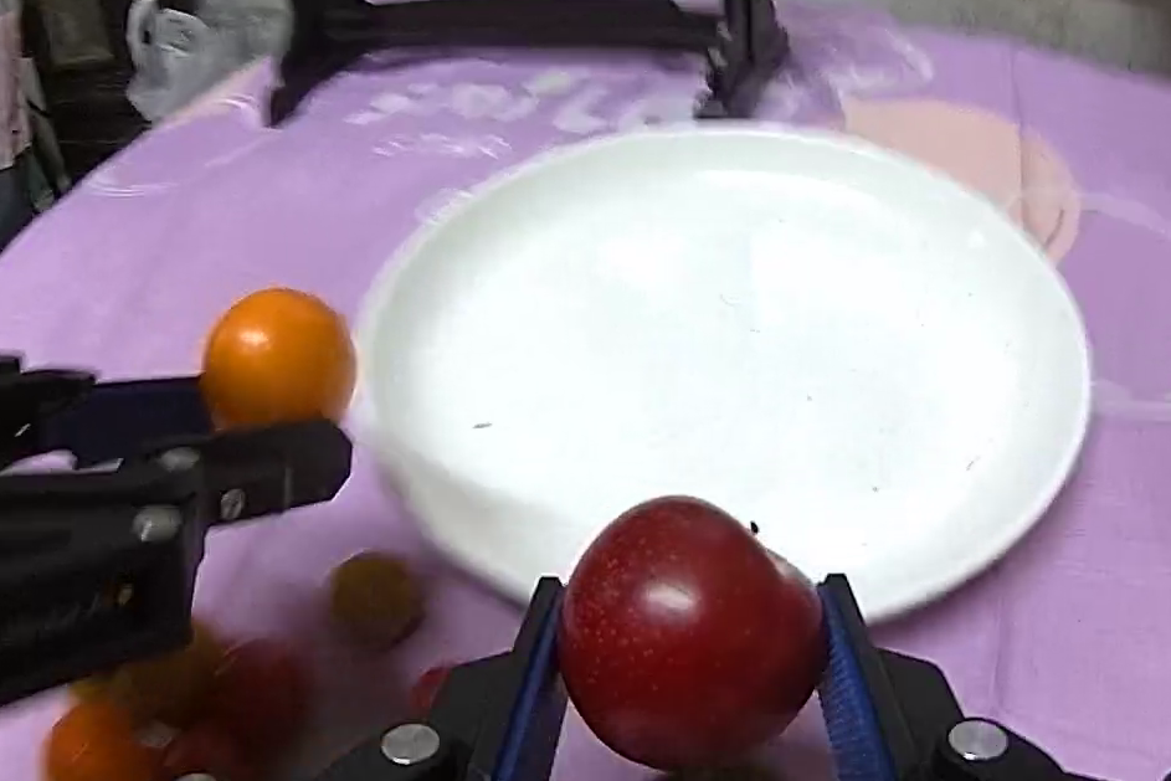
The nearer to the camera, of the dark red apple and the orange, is the dark red apple.
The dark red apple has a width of 37mm.
